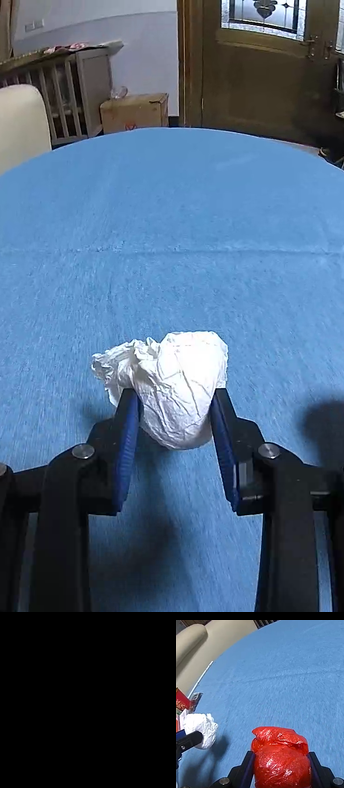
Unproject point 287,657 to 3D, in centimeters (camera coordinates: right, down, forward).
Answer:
(6.7, -11.9, 33.4)

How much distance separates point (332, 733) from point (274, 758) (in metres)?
0.109

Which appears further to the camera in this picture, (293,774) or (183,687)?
(183,687)

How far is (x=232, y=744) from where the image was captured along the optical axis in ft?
0.829

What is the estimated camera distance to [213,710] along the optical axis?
36.6 cm

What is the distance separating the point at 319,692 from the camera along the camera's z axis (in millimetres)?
219

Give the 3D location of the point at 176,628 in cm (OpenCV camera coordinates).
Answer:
(-252.7, -226.7, 315.6)

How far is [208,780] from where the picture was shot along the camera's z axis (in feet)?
0.761

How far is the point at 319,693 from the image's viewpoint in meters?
0.217

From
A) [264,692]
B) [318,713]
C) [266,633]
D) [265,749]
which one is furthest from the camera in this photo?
[266,633]

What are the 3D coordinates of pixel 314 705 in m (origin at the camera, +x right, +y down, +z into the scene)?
(0.086, 0.001, 0.209)

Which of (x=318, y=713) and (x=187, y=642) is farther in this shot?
(x=187, y=642)

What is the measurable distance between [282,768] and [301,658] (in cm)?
27.2

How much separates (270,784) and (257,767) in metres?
0.018

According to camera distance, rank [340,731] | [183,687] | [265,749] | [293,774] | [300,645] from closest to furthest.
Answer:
[293,774] → [265,749] → [340,731] → [300,645] → [183,687]

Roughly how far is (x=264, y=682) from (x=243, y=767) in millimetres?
242

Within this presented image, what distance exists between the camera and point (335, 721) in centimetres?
17.3

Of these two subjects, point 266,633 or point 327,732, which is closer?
point 327,732

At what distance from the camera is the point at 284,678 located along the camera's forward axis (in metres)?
0.287

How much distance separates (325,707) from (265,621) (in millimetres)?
2160

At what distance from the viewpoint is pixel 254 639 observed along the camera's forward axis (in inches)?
21.56

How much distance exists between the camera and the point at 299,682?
0.257m

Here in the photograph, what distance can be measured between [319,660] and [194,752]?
14.19 inches
